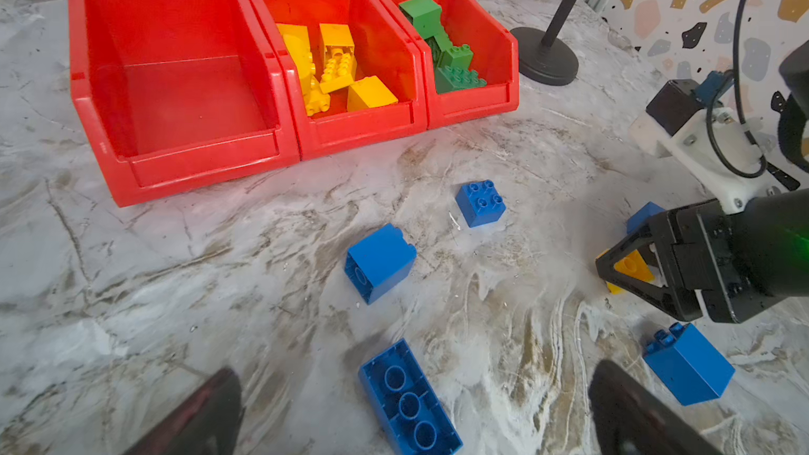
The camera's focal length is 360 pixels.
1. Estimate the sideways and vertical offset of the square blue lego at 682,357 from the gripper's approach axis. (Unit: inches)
right 7.7 in and down 5.0 in
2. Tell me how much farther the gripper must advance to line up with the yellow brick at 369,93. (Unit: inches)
10.9 in
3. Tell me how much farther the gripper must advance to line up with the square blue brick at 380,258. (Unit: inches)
5.4 in
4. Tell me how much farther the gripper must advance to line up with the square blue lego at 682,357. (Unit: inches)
4.4 in
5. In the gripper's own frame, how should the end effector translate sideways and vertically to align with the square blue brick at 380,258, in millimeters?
left 21 mm and down 63 mm
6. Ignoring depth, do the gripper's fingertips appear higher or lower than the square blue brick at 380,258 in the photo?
lower
